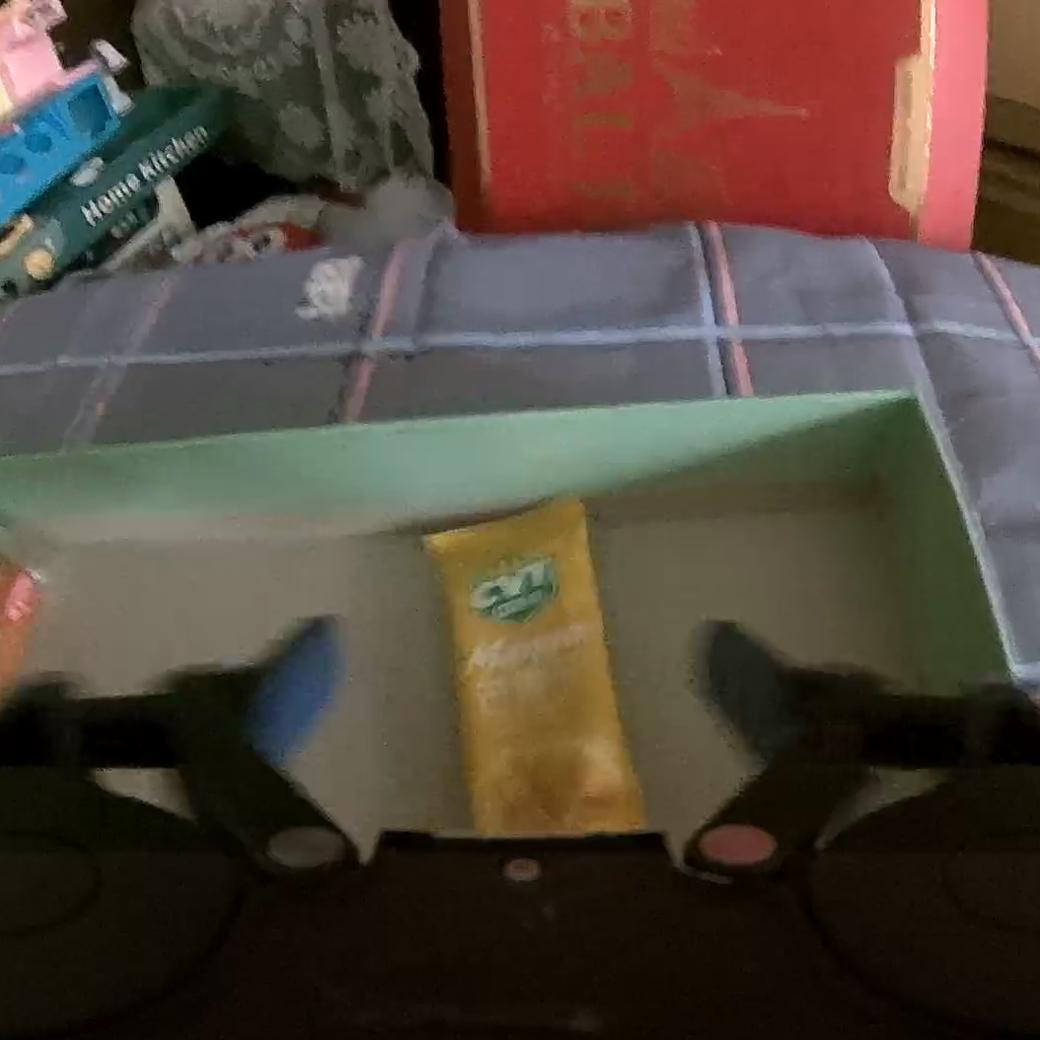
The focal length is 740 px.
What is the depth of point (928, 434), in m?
0.20
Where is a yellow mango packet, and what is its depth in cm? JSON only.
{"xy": [548, 762], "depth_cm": 19.0}
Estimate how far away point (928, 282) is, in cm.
32.1
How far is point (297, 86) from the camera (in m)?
0.78
